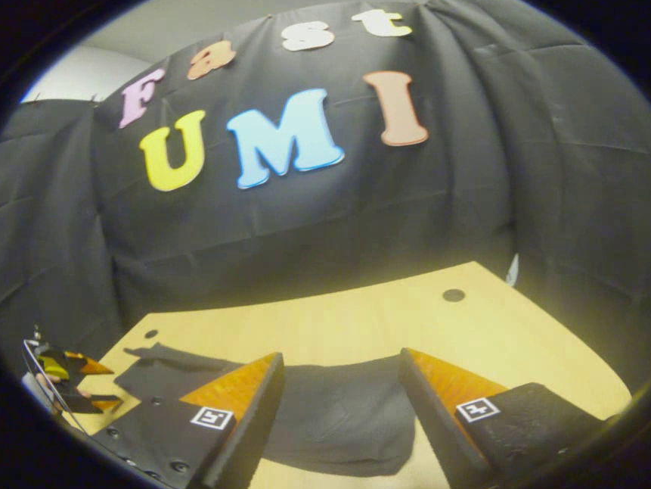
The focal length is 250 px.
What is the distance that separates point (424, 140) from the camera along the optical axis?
2.263ft

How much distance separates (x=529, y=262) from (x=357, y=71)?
96.9 cm

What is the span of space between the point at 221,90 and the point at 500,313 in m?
1.13

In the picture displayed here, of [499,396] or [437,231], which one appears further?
[437,231]

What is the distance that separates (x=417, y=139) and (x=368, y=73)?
331 millimetres

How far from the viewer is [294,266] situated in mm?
788

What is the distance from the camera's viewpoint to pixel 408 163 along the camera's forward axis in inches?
28.35

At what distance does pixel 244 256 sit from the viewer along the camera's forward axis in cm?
80.2

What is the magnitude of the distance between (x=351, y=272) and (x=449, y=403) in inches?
28.48

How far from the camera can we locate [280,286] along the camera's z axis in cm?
81.3

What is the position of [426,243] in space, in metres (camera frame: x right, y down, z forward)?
(0.347, -0.006, 0.779)

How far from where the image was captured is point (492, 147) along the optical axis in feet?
2.15

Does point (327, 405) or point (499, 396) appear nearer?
point (499, 396)

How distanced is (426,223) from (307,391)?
0.68 metres

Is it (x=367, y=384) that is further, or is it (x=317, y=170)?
(x=317, y=170)

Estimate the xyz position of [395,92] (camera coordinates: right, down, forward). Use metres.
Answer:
(0.226, -0.578, 0.636)

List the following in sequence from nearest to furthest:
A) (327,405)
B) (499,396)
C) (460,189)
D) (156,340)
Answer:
1. (499,396)
2. (327,405)
3. (156,340)
4. (460,189)

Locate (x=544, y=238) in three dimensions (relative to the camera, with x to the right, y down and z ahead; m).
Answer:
(0.694, -0.027, 0.534)

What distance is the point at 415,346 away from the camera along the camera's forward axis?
38.5cm

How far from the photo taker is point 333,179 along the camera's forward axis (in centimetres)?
71.3

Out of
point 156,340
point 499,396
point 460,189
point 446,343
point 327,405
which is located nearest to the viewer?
point 499,396

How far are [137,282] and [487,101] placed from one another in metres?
1.70

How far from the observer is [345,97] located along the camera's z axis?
656 millimetres
